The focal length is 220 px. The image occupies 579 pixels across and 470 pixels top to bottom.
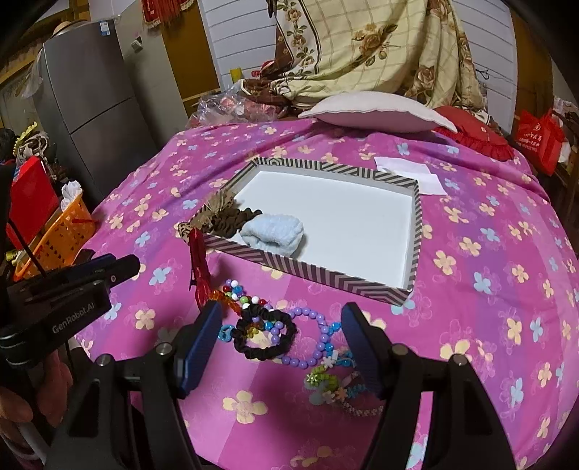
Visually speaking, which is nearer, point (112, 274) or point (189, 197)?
point (112, 274)

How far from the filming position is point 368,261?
0.271 m

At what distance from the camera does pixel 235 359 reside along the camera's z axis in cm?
21.7

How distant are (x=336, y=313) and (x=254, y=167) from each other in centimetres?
34.6

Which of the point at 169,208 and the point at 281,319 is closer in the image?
the point at 281,319

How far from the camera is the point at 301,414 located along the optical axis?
16.8 centimetres

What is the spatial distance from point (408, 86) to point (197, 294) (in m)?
1.072

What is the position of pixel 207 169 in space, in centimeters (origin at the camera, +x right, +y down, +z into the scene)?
(-17.1, -18.6, 48.6)

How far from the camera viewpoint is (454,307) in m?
0.201

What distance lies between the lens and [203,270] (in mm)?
249

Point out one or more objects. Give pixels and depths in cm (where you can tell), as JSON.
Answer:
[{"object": "black scrunchie", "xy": [264, 336], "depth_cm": 23.2}, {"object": "brown scrunchie", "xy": [232, 217], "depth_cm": 34.5}, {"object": "light blue scrunchie", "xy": [275, 231], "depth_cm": 27.2}, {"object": "red cushion", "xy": [474, 137]}, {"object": "red bow clip", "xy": [199, 269], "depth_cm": 24.6}, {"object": "striped box", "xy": [347, 287], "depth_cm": 24.0}]

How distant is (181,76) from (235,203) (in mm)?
1344

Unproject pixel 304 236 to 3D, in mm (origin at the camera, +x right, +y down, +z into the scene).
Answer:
(36, -15, 318)

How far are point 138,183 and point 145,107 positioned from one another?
4.258 feet

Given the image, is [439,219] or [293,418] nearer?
[293,418]

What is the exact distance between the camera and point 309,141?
0.517m

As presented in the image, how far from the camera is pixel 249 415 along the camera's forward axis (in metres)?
0.173

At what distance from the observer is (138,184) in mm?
595
